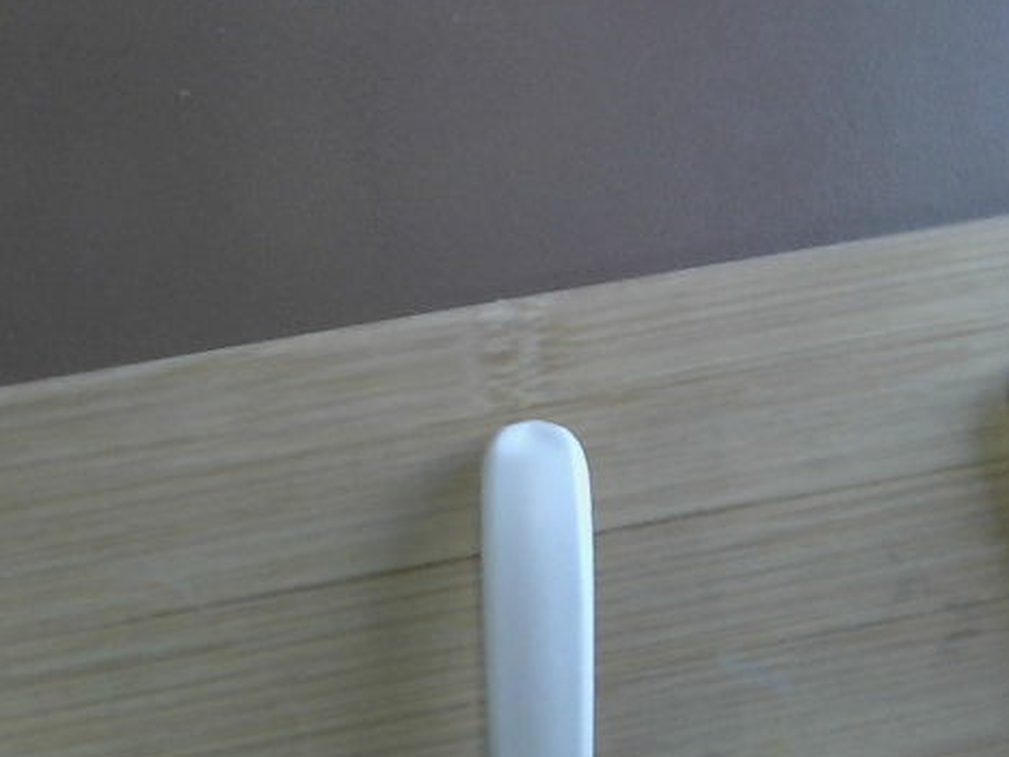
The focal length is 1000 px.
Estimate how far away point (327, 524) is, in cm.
16.7
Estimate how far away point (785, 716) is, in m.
0.16
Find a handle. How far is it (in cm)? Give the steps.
Pixel: (539, 522)
Edge pixels: (485, 613), (593, 613)
Apparent size = 593 − 485 = 108 px
True size ≈ 1.5 cm
Distance from the camera = focal length × true size / apparent size = 1000 × 1.5 / 108 = 13.9 cm
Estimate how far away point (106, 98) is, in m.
0.20
